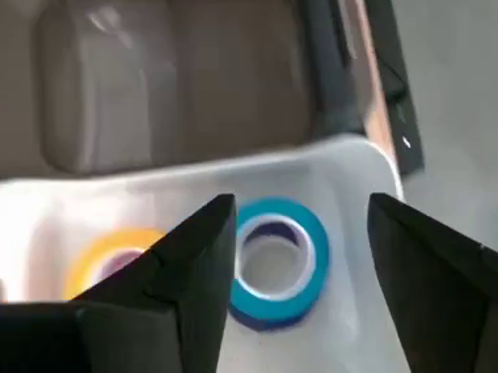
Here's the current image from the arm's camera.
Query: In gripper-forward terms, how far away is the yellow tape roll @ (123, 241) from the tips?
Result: 3.2 inches.
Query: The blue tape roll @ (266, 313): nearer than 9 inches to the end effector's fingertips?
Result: Yes.
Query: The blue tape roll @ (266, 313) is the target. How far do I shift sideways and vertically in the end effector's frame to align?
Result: 0.4 inches left / 3.9 inches down.
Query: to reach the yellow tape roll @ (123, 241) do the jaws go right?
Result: No.
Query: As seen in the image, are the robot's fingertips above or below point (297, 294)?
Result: Above.
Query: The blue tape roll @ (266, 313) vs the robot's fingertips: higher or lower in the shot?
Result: Lower.
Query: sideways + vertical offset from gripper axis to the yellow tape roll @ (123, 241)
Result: 3.2 inches left / 2.6 inches down.
